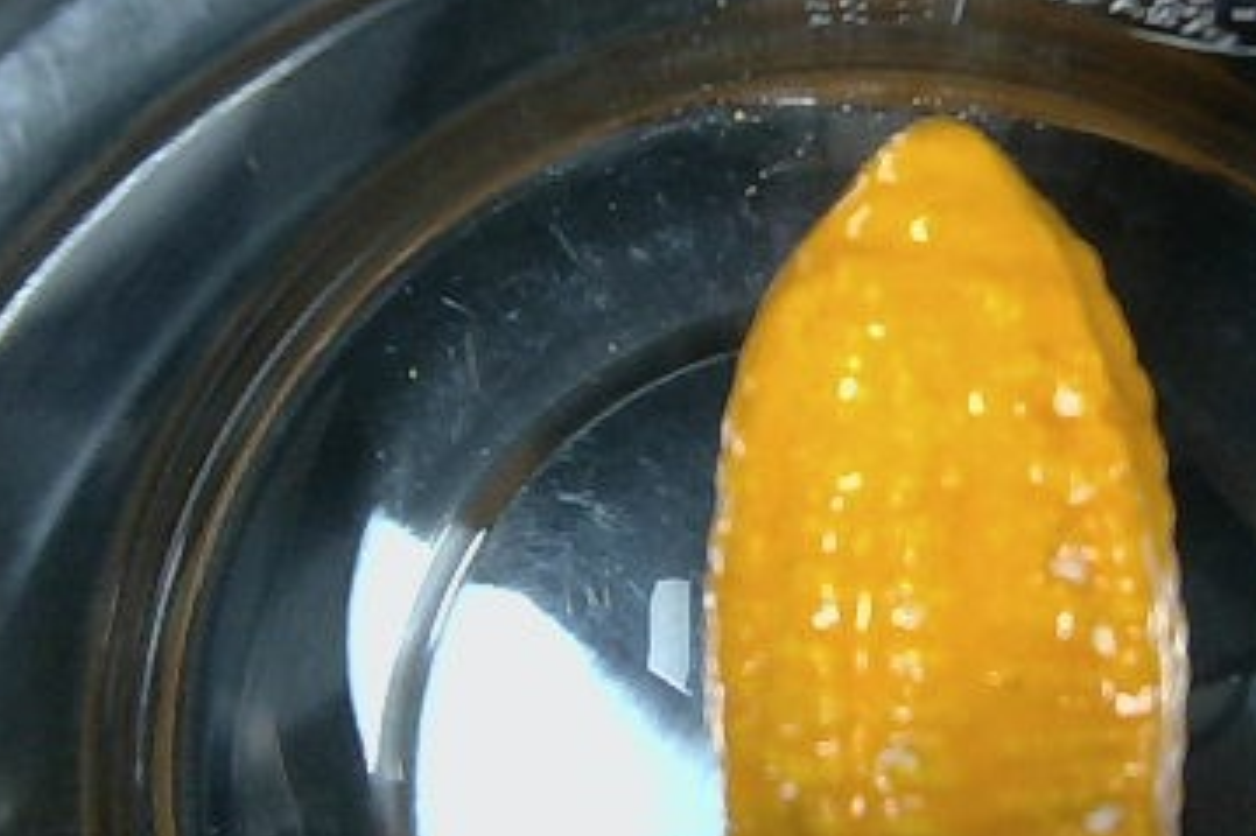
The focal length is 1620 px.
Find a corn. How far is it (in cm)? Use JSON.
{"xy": [946, 613], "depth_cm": 12.6}
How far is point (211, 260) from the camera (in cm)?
17.7
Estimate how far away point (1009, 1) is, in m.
0.17
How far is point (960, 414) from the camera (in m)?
0.13
